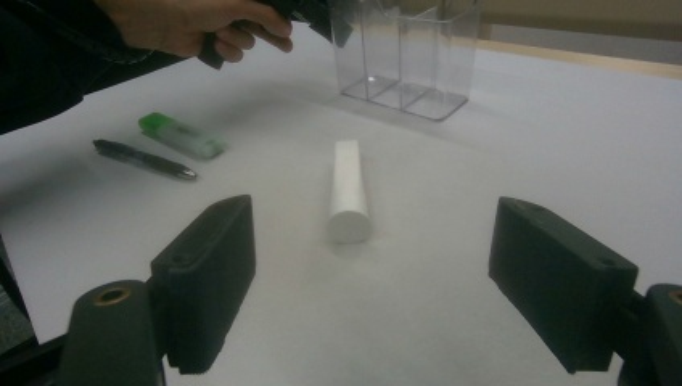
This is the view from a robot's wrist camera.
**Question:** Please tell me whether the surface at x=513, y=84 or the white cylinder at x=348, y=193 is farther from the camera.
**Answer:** The surface at x=513, y=84.

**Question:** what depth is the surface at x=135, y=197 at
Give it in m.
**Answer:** 0.280m.

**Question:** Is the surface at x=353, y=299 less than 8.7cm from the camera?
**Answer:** No.

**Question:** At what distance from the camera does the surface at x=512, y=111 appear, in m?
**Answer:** 0.319m.

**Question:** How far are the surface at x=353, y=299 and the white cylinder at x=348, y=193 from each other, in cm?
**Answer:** 6.5cm.

